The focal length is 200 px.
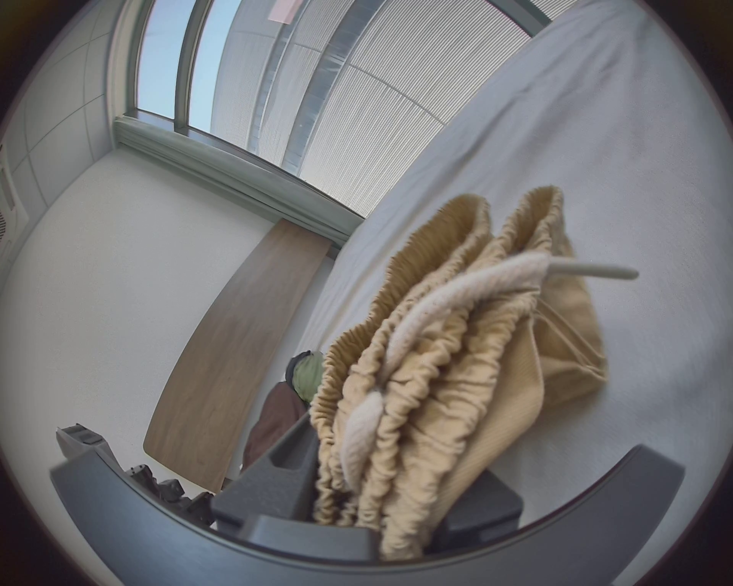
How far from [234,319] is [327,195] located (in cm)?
87.4

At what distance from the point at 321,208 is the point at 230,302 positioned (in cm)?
72.5

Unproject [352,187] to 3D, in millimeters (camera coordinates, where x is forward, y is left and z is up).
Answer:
(1070, 77, 615)

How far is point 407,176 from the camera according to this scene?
690 mm

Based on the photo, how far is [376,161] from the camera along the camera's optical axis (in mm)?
926

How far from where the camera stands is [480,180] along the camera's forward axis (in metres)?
0.212

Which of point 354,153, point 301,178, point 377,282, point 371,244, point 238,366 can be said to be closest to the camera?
point 377,282

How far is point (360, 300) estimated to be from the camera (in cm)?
40.2

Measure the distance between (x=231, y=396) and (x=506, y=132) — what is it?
1.150m

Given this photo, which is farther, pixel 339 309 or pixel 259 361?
pixel 259 361

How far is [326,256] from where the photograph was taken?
4.248 feet

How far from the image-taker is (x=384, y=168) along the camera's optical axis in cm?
94.2

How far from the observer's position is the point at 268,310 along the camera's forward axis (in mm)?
943

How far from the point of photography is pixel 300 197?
3.468ft

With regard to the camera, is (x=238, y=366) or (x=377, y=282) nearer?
(x=377, y=282)

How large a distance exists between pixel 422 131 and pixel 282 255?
0.997 metres

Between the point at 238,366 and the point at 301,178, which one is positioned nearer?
the point at 238,366

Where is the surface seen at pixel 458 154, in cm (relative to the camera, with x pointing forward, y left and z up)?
(31.3, -17.9, 26.7)

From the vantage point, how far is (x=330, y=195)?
1.140 m

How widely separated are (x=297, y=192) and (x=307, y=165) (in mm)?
175

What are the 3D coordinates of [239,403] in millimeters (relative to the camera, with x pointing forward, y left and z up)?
(696, 547, -474)

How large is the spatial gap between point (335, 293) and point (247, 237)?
0.831m

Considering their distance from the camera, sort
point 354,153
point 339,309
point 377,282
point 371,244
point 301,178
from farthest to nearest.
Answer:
point 301,178, point 354,153, point 371,244, point 339,309, point 377,282
